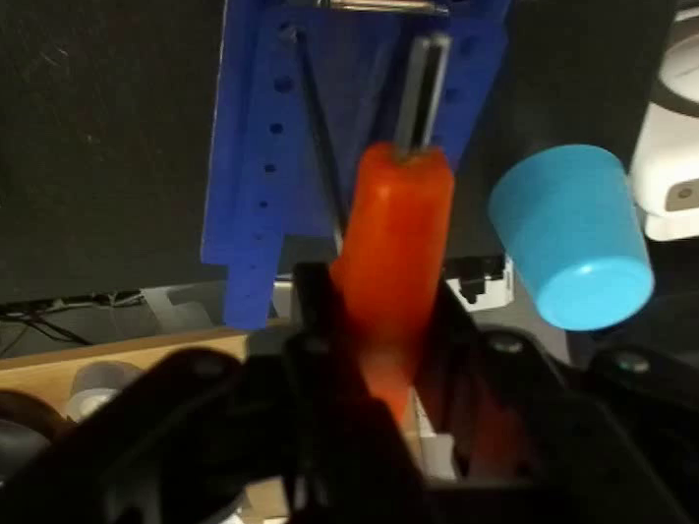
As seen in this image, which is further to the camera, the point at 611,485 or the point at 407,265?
the point at 407,265

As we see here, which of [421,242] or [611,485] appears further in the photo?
[421,242]

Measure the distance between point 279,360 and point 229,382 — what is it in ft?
0.054

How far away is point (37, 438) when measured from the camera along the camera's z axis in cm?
100.7

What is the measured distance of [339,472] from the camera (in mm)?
87

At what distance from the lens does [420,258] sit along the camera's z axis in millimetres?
138

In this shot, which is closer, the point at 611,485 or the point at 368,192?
the point at 611,485

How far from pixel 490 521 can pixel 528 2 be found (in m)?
0.292

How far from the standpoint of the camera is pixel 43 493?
85mm

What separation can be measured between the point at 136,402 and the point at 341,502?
0.132 feet

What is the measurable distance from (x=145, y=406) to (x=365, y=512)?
0.135 ft

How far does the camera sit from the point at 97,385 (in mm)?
972

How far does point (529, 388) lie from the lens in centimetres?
11.4

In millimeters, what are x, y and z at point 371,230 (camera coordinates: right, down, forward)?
(4, -6, 136)

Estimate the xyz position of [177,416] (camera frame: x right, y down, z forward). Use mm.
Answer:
(-25, 23, 103)

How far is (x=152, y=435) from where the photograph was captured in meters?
0.098

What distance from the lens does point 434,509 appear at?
0.261 ft

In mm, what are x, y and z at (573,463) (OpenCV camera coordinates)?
(27, 25, 93)

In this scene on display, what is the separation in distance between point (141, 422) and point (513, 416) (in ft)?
0.173

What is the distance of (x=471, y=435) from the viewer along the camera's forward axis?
130mm
